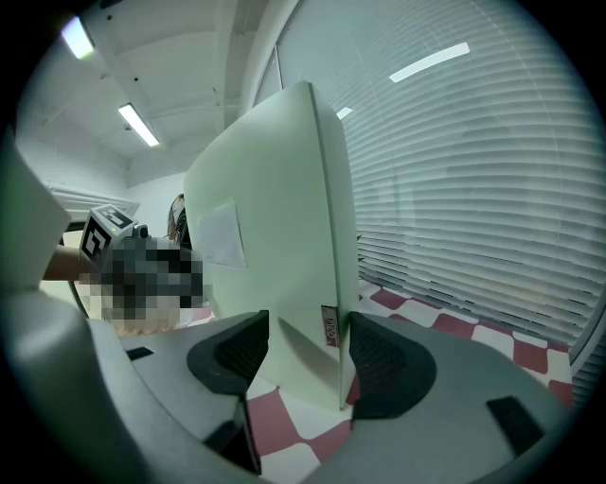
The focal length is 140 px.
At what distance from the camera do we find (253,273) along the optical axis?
10.9 centimetres

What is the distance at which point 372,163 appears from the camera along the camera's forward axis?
0.37m

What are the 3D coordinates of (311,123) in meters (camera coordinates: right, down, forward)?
(0.004, -0.064, 0.064)

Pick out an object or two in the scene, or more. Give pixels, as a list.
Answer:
- edge label [329, 334]

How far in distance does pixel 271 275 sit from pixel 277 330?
1.95 inches

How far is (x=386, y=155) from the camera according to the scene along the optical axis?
0.32m

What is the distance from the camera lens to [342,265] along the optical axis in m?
0.08

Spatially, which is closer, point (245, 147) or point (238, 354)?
point (238, 354)

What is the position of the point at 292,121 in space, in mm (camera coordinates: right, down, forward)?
(-6, -70, 68)

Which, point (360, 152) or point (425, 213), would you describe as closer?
point (425, 213)

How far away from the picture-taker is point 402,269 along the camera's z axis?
358 mm

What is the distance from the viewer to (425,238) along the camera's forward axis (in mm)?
286

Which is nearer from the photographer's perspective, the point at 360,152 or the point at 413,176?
the point at 413,176

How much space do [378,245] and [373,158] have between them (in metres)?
0.27

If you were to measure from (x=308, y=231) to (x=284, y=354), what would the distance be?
0.11 m

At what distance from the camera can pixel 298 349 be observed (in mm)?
104

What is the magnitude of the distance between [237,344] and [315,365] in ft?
0.27

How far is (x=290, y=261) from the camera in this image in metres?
0.09
